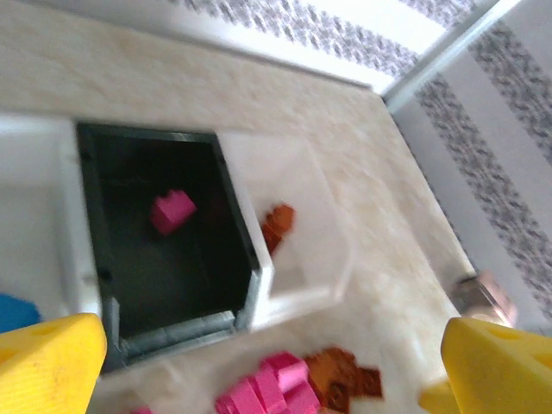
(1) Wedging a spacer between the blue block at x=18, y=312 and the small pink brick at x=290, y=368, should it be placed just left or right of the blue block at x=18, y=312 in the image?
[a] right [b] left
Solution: [a] right
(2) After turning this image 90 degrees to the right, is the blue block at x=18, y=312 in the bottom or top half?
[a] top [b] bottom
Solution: [a] top
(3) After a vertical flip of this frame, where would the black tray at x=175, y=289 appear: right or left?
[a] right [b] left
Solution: [b] left
